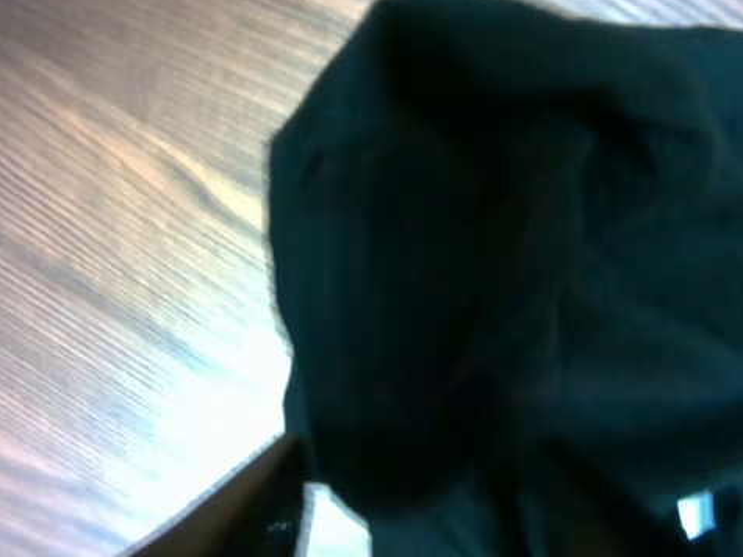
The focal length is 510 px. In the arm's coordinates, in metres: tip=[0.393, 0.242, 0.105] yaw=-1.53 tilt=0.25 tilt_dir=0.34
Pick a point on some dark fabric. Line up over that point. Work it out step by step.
Dark fabric: at (554, 179)
Where the gripper would land: (439, 325)
Gap right in the image: about 0.040 m
Gap up in the image: about 0.051 m
Image right, in the arm's axes = (cos(yaw), sin(yaw)) = (cos(-1.53), sin(-1.53)) = (0.041, -0.999)
Image up, in the arm's axes = (-sin(yaw), cos(yaw)) = (0.999, 0.041)
Move = gap right * image right + gap up * image up = 0.040 * (0.041, -0.999) + 0.051 * (0.999, 0.041) = (0.053, -0.038) m
New position = tip + move = (0.393, 0.242) + (0.053, -0.038) = (0.446, 0.204) m
Length of the move = sqrt(0.053^2 + (-0.038)^2) = 0.065 m
Lined up already (within 0.02 m)? 0.065 >= 0.02, so no
